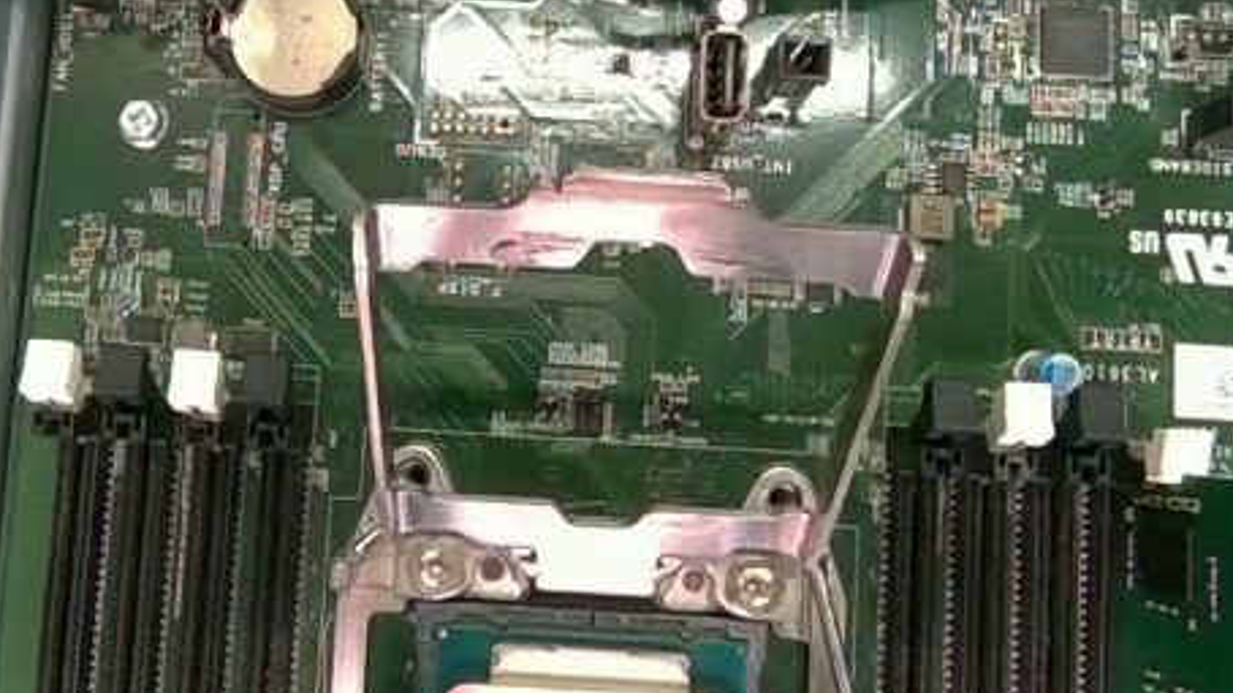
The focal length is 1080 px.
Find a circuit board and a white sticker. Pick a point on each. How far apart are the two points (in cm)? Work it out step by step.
Circuit board: pixel (1003, 104), depth ~ 16.9 cm
White sticker: pixel (1215, 376), depth ~ 16.4 cm
Difference across the image ~ 5.3 cm
Depth difference = 16.9 - 16.4 = 0.5 cm
Distance = sqrt(difference across the image**2 + depth difference**2) = sqrt(5.3**2 + 0.5**2) = 5.3 cm
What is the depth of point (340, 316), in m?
0.17
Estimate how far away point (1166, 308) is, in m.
0.17
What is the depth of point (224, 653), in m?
0.16
